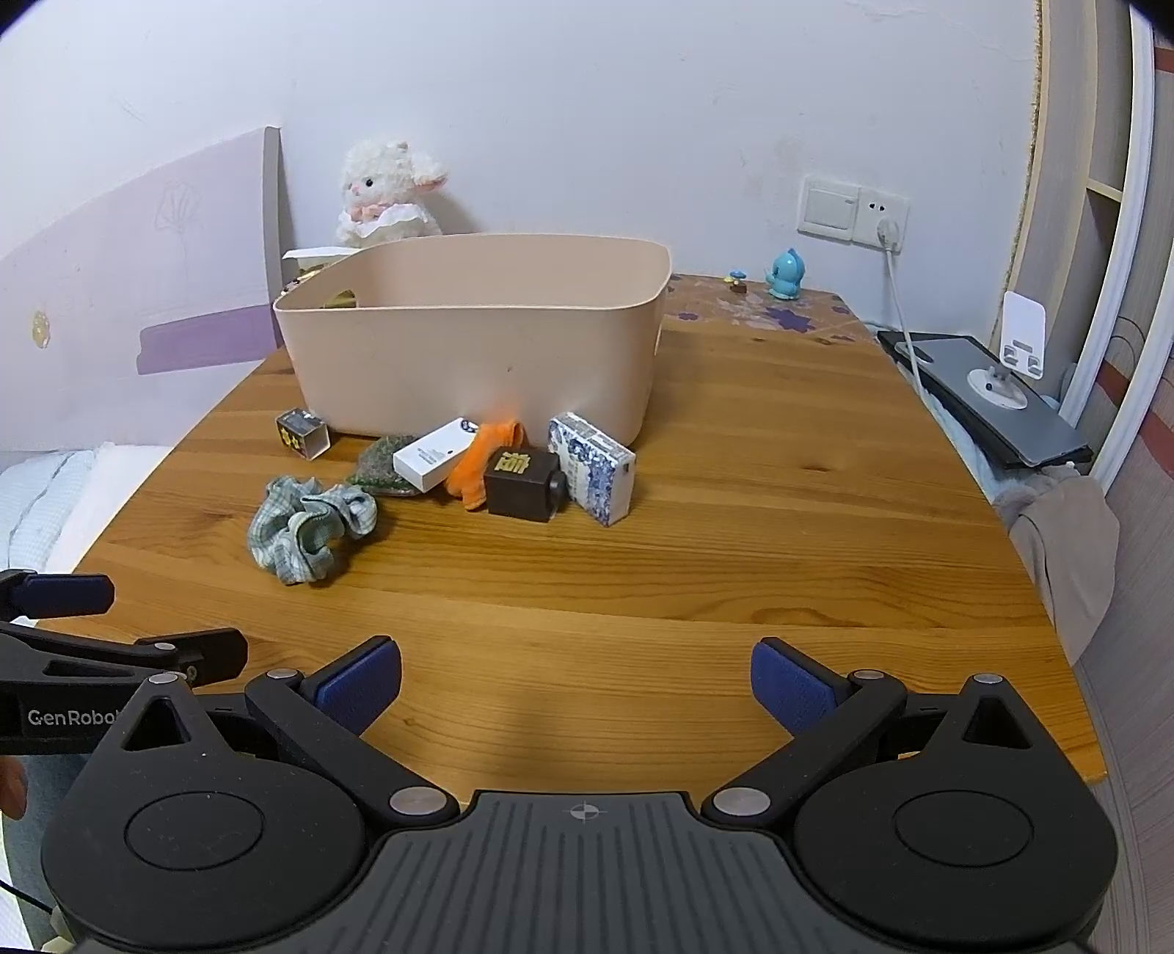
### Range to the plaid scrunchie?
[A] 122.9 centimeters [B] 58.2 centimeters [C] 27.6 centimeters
[C] 27.6 centimeters

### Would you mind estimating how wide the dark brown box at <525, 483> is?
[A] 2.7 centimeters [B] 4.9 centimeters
[B] 4.9 centimeters

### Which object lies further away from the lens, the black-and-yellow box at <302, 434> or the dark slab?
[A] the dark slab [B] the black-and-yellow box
[A] the dark slab

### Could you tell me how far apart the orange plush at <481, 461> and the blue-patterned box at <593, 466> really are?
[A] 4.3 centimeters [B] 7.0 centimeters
[B] 7.0 centimeters

